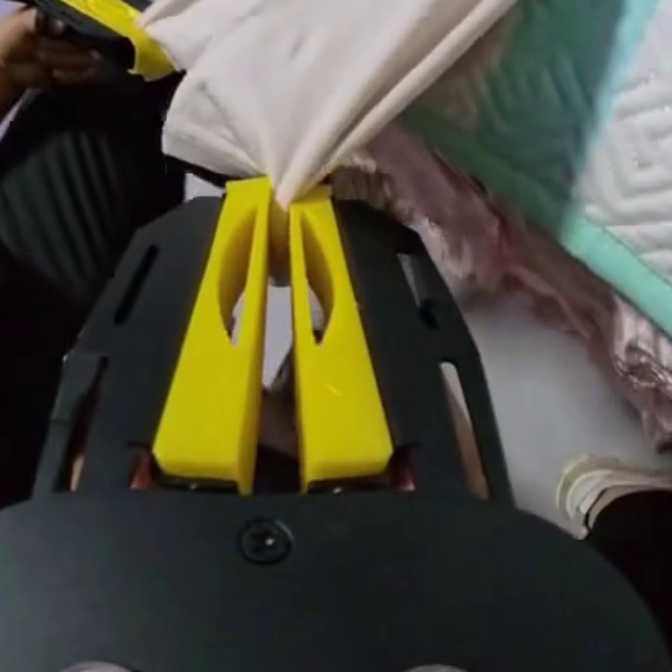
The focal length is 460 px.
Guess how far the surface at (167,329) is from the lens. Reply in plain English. Roughly 7.8 centimetres.
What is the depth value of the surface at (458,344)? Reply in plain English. Estimated at 8.5 centimetres.
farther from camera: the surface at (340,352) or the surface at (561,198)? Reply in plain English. That would be the surface at (561,198).
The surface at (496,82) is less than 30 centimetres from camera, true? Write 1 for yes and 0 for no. 1
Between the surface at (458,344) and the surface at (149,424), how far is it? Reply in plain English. Just about 5.4 centimetres.
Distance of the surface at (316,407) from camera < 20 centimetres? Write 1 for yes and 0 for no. 1
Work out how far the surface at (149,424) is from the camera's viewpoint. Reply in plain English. The camera is 6.7 centimetres from the surface at (149,424).
